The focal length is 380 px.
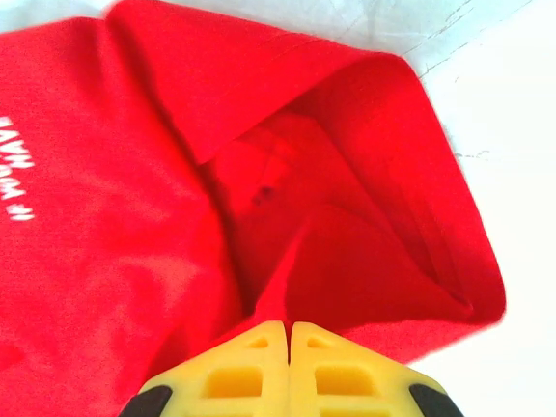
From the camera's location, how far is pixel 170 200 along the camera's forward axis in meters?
0.153

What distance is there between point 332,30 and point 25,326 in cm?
21.4

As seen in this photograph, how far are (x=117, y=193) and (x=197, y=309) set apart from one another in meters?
0.061

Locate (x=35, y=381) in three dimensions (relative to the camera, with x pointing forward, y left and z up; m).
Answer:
(0.219, 0.139, -0.099)

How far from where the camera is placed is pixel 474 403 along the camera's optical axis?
0.561 ft

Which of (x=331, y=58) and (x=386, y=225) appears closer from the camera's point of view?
(x=331, y=58)

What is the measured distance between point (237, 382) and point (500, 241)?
112mm

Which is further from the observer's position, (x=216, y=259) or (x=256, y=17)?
(x=216, y=259)

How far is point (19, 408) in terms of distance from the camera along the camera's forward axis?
23.0 cm

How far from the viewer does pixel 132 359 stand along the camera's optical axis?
189 mm

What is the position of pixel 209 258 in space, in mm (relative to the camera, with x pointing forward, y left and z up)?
(158, 28, -21)

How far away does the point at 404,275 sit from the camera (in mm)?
139

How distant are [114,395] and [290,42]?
7.78 inches

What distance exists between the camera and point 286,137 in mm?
138

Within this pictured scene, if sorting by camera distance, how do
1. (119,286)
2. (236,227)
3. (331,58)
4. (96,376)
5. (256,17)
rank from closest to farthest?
1. (331,58)
2. (256,17)
3. (236,227)
4. (119,286)
5. (96,376)

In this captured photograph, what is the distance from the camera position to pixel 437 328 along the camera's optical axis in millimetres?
137

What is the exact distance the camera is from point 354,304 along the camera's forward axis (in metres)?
0.141

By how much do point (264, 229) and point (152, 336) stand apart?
0.263 ft

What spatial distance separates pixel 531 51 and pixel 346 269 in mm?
91

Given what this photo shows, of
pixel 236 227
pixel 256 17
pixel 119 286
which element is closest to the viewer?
pixel 256 17

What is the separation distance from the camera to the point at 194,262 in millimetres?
160

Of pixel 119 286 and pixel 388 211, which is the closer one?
pixel 388 211

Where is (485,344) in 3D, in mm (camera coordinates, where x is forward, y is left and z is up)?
(156, -86, -56)
